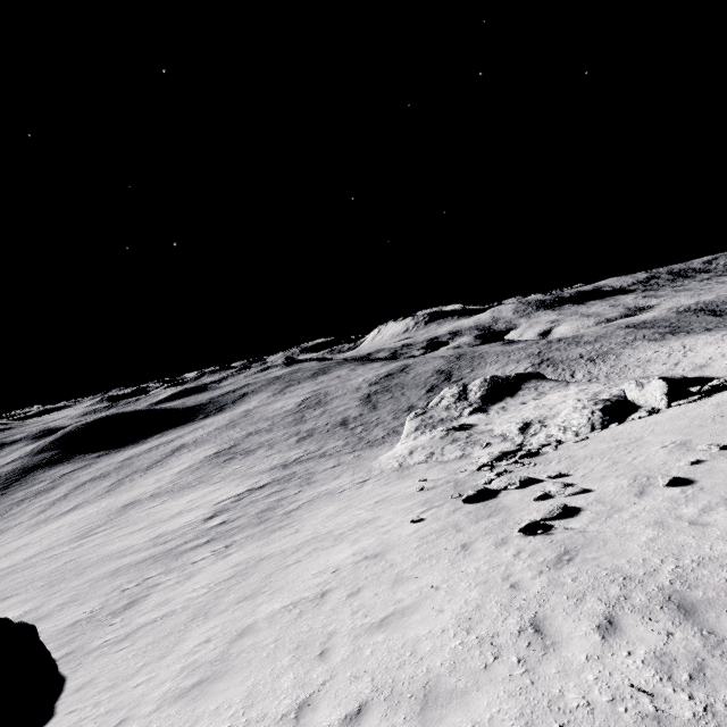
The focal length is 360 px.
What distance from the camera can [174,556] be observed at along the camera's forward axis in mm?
20031

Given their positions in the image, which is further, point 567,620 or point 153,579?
point 153,579

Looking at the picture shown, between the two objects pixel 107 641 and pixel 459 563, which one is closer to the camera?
pixel 459 563

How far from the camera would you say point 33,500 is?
7569cm

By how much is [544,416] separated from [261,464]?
34707 millimetres

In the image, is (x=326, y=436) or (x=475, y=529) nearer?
(x=475, y=529)

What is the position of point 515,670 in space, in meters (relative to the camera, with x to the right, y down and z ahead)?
(2.23, 4.52, 5.35)

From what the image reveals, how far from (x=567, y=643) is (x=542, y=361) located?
71722 mm

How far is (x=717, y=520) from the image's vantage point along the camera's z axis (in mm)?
7578

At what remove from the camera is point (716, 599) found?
5527mm

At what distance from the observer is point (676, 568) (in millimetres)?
6496

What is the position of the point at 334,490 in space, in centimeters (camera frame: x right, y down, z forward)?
(-211, 921, 2644)

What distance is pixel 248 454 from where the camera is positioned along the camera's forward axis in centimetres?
5678

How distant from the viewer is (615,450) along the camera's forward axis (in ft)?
50.4

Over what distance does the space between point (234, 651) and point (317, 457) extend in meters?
36.2

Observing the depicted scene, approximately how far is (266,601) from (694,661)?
391 inches

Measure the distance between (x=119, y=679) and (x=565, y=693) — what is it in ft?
33.0

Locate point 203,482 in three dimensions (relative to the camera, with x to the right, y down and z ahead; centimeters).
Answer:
(-2025, 1506, 4612)

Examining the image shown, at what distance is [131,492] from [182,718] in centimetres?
5961

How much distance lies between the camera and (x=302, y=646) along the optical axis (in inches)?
307

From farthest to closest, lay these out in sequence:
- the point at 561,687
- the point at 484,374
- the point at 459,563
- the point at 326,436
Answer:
the point at 484,374 > the point at 326,436 > the point at 459,563 > the point at 561,687

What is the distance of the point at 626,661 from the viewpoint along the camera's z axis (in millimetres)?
4938

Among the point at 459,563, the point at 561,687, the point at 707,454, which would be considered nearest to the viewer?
the point at 561,687
